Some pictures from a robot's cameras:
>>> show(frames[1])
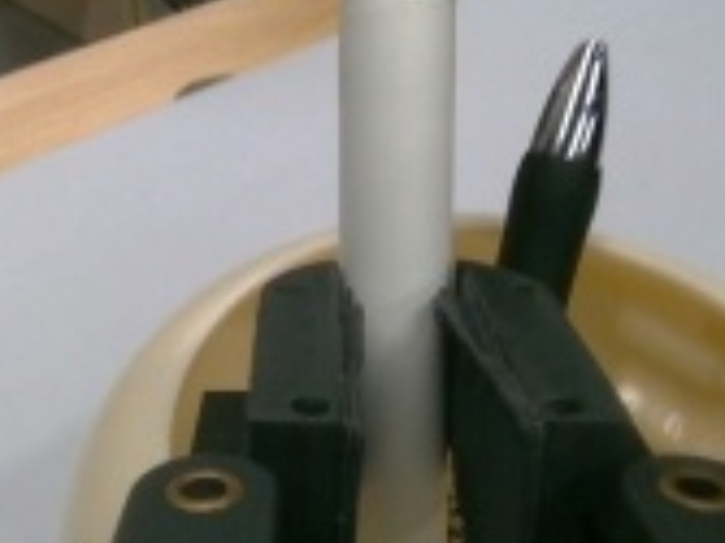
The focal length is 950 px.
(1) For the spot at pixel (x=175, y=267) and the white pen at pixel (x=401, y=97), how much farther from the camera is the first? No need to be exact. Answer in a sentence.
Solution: From the camera, the spot at pixel (x=175, y=267) is more distant than the white pen at pixel (x=401, y=97) by 18 cm.
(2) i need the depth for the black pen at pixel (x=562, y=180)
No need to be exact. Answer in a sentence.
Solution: The photo places the black pen at pixel (x=562, y=180) at a depth of 10 cm.
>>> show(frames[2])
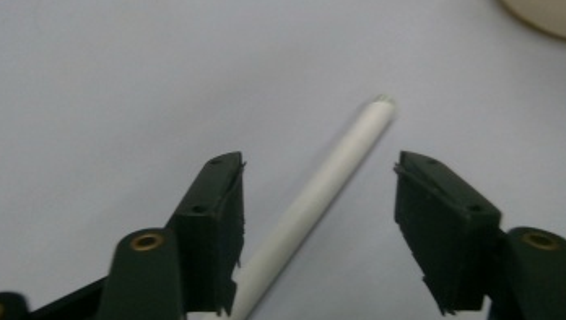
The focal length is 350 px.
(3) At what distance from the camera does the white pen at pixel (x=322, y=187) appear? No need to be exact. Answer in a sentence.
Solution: The white pen at pixel (x=322, y=187) sits 15 cm from the camera.
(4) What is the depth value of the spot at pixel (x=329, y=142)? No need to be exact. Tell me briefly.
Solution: The spot at pixel (x=329, y=142) sits 17 cm from the camera.
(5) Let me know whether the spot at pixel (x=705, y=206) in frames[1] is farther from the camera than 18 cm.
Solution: yes
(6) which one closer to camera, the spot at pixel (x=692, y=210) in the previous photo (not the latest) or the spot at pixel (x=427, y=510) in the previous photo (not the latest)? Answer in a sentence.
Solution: Measured from the camera, the closer of the spot at pixel (x=692, y=210) in the previous photo (not the latest) and the spot at pixel (x=427, y=510) in the previous photo (not the latest) is the spot at pixel (x=427, y=510) in the previous photo (not the latest).
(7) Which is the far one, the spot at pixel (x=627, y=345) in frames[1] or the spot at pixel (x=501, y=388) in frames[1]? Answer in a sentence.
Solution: Comparing how far the spot at pixel (x=627, y=345) in frames[1] and the spot at pixel (x=501, y=388) in frames[1] are from the camera, the farther is the spot at pixel (x=627, y=345) in frames[1].
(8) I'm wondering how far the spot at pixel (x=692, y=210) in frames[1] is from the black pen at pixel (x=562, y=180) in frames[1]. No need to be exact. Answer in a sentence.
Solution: The black pen at pixel (x=562, y=180) in frames[1] and the spot at pixel (x=692, y=210) in frames[1] sit about 24 cm from each other.
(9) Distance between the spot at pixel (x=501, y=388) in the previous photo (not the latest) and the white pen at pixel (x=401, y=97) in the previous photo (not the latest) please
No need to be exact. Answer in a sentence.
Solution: The actual distance between the spot at pixel (x=501, y=388) in the previous photo (not the latest) and the white pen at pixel (x=401, y=97) in the previous photo (not the latest) is close to 4 cm.
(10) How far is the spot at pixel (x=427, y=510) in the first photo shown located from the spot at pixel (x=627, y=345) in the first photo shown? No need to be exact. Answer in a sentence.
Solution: The spot at pixel (x=427, y=510) in the first photo shown and the spot at pixel (x=627, y=345) in the first photo shown sit about 5 cm from each other.
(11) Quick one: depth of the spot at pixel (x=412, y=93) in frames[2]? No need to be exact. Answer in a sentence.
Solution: The spot at pixel (x=412, y=93) in frames[2] lies at roughly 18 cm from the camera.
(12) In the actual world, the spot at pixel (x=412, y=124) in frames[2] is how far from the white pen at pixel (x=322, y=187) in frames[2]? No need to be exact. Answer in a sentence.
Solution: Measured in 3D, the distance from the spot at pixel (x=412, y=124) in frames[2] to the white pen at pixel (x=322, y=187) in frames[2] is 6 cm.
